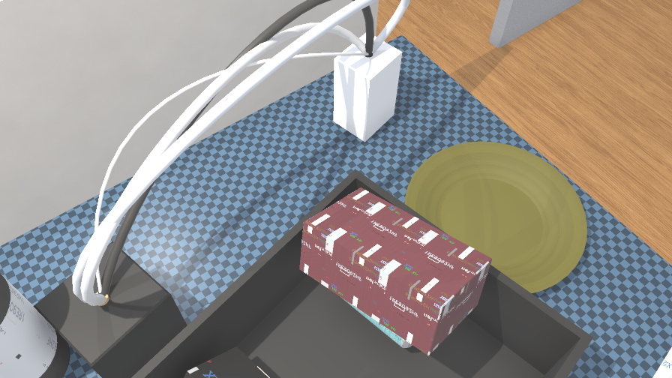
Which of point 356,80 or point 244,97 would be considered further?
point 244,97

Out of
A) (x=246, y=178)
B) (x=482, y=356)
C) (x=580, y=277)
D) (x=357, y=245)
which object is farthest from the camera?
(x=246, y=178)

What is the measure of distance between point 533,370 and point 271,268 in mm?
316

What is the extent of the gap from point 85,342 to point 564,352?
0.479 m

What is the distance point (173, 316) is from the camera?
653 mm

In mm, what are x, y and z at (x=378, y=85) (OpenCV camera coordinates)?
(55, -135, 786)

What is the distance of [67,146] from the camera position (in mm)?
818

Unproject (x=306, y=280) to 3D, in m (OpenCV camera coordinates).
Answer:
(-0.036, 0.112, 0.735)

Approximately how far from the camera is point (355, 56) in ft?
2.548

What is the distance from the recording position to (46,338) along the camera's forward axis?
623mm

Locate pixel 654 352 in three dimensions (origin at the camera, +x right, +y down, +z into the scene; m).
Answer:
(0.366, 0.189, 0.692)

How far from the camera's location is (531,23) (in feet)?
6.315

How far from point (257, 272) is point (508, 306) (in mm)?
264

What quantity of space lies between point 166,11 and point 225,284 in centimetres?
35.4

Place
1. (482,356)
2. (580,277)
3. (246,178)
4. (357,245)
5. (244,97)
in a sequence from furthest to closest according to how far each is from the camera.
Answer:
(244,97) > (246,178) > (580,277) > (482,356) > (357,245)

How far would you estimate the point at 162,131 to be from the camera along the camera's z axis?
35.87 inches

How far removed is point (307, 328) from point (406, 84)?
1.377 ft

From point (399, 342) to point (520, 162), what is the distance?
0.322 m

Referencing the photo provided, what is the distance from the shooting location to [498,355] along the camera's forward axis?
0.685 metres

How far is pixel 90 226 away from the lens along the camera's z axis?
2.554 feet

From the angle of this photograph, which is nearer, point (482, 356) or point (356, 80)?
point (482, 356)

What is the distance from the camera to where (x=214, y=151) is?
2.786ft
